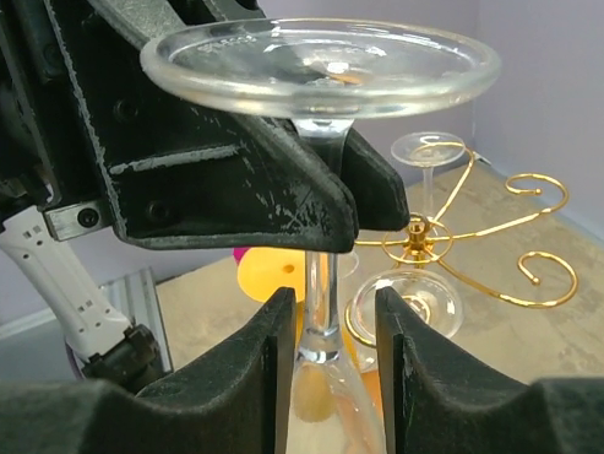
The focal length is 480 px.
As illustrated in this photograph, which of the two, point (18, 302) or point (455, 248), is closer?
point (455, 248)

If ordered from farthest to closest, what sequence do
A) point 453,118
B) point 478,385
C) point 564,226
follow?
point 453,118 → point 564,226 → point 478,385

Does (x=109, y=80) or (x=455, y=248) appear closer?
(x=109, y=80)

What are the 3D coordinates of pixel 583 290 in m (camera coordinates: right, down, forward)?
(0.431, 0.096, 0.697)

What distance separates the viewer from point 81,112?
137 millimetres

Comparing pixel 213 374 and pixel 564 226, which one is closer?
pixel 213 374

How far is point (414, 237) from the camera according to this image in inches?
14.78

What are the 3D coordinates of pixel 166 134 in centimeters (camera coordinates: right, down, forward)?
(-3.6, -2.5, 13.4)

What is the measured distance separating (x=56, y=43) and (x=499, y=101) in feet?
3.10

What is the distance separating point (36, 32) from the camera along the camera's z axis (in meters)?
0.13

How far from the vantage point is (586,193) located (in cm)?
79.8

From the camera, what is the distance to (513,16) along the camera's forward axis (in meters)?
0.82

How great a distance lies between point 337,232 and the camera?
3.83 inches

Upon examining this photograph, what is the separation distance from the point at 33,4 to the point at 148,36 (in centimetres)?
4.1

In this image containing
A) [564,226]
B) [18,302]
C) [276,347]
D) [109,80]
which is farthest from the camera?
[18,302]

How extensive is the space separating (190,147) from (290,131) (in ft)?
0.12

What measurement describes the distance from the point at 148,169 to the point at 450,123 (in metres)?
0.98

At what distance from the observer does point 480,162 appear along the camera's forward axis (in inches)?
40.45

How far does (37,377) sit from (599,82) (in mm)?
996

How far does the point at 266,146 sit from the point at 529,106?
0.89 metres

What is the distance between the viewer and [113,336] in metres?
0.60

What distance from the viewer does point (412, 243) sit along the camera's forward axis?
14.92 inches

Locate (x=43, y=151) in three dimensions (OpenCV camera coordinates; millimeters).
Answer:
(-74, -22, 145)
